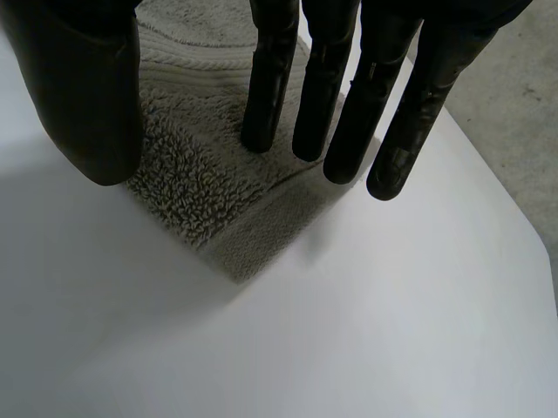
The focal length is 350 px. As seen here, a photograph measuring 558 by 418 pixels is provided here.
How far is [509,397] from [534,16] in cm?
52.4

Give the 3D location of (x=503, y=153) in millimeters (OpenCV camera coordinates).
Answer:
(385, -89, 576)

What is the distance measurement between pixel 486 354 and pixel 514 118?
44.0cm

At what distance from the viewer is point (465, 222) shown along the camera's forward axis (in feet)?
1.27

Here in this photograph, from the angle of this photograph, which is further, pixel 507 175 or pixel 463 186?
pixel 507 175

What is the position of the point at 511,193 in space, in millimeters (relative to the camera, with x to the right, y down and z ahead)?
(407, -21, 589)

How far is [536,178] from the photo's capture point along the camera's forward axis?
1.845ft

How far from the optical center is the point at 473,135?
1.940ft

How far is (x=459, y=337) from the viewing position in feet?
0.85

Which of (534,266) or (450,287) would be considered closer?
(450,287)

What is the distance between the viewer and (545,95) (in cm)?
52.2

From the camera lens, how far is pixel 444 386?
0.22 m

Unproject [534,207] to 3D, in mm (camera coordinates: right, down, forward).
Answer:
(439, 3, 578)

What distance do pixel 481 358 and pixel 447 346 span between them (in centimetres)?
5.0

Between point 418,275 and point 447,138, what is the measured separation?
0.35 m

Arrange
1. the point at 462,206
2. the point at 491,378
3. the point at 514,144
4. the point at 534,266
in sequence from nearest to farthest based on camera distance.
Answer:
the point at 491,378 < the point at 462,206 < the point at 534,266 < the point at 514,144

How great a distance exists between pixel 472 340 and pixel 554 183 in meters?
0.43

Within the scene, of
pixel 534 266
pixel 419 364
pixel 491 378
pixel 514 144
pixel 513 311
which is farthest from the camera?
pixel 514 144

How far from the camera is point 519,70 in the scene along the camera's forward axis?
0.53 m

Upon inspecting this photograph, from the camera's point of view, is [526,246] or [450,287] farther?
[526,246]

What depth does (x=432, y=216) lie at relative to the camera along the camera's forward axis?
332 millimetres

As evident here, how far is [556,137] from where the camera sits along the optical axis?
53.0 centimetres

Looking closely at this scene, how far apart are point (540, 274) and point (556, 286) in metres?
0.08
